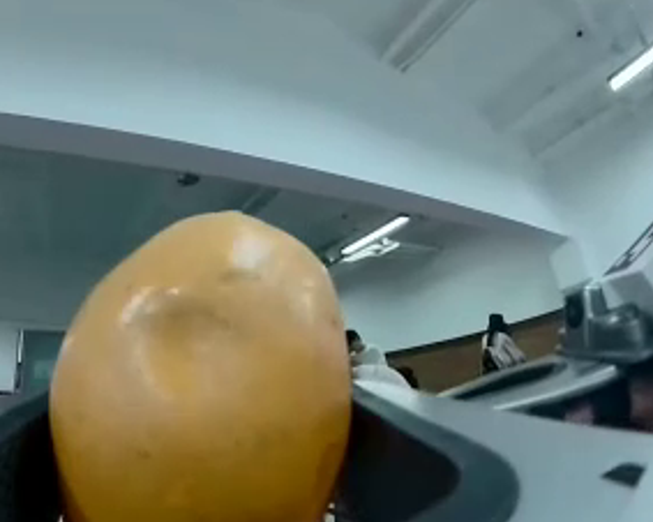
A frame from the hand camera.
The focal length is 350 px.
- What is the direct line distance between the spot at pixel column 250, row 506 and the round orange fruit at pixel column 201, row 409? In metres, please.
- 0.03 metres
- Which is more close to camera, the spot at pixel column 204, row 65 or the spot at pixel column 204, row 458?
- the spot at pixel column 204, row 458
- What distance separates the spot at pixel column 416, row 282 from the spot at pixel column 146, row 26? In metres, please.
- 5.75 metres
